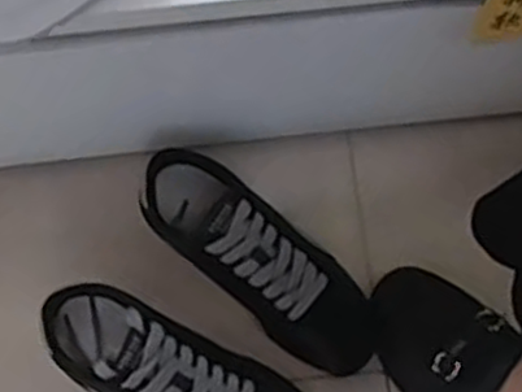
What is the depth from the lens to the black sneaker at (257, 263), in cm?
71.3
